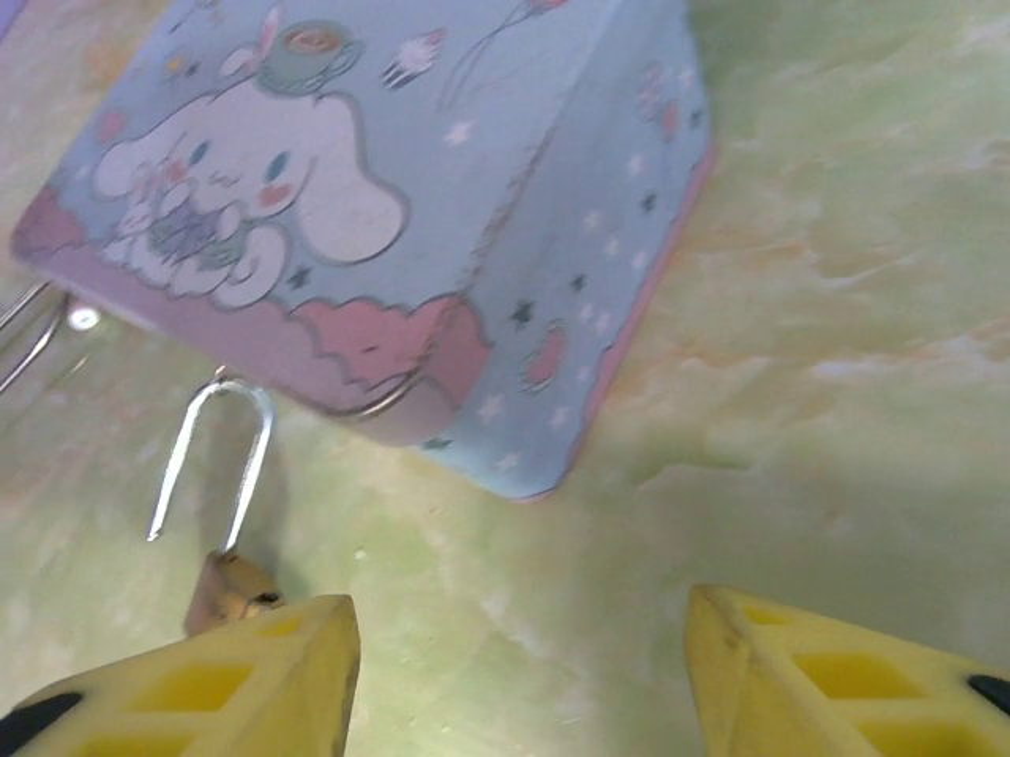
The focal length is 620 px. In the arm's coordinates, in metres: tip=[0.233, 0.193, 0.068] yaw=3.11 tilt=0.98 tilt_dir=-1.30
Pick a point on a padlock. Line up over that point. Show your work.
Padlock: at (237, 590)
Where the gripper would land: (627, 643)
Gap right in the image: about -0.105 m
Gap up in the image: about 0.018 m
Image right, in the arm's axes = (cos(yaw), sin(yaw)) = (cos(3.11), sin(3.11)) = (-1.000, 0.032)
Image up, in the arm's axes = (-sin(yaw), cos(yaw)) = (-0.032, -1.000)
Move = gap right * image right + gap up * image up = -0.105 * (-1.000, 0.032) + 0.018 * (-0.032, -1.000) = (0.104, -0.021) m
New position = tip + move = (0.233, 0.193) + (0.104, -0.021) = (0.337, 0.172) m
Distance to move = sqrt(0.104^2 + (-0.021)^2) = 0.106 m
Lined up before moving (within 0.02 m)? 0.106 >= 0.02, so no
